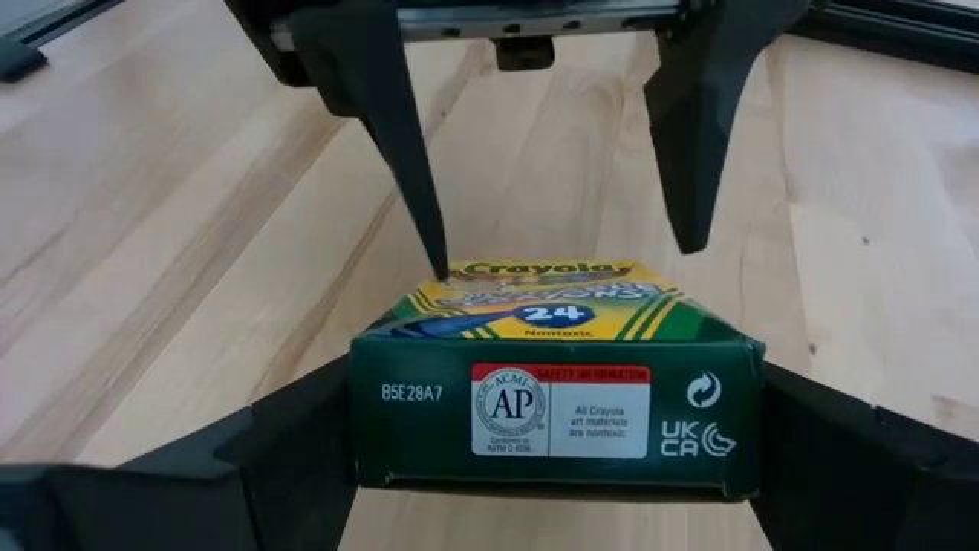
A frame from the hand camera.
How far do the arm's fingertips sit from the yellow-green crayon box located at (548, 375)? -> 32 mm from the fingertips.
